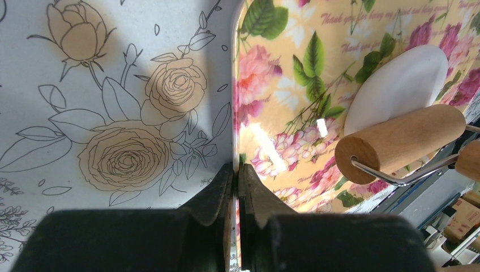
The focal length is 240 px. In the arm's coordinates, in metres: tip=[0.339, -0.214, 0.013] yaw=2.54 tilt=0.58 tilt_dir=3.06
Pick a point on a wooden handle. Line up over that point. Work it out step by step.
Wooden handle: pixel (387, 145)
Going straight down, the gripper lands at: (236, 167)
Error right in the image ~ 0.077 m
Error up in the image ~ 0.017 m
Image right, in the arm's axes = (cos(yaw), sin(yaw)) = (cos(2.54), sin(2.54)) = (-0.824, 0.566)
Image up, in the arm's axes = (-sin(yaw), cos(yaw)) = (-0.566, -0.824)
Move = error right * image right + error up * image up = 0.077 * (-0.824, 0.566) + 0.017 * (-0.566, -0.824) = (-0.073, 0.030) m
Target = tip + move = (0.339, -0.214) + (-0.073, 0.030) = (0.266, -0.184) m
Distance to move = sqrt((-0.073)**2 + 0.030**2) = 0.079 m
Lined up before moving (within 0.02 m)? 0.079 >= 0.02, so no
